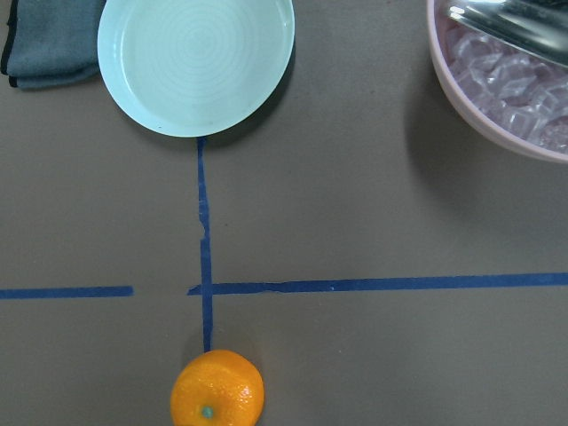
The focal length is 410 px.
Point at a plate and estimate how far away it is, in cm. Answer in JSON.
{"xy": [190, 67], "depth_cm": 38.7}
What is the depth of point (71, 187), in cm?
40.4
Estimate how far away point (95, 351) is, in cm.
39.1
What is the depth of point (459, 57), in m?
0.299
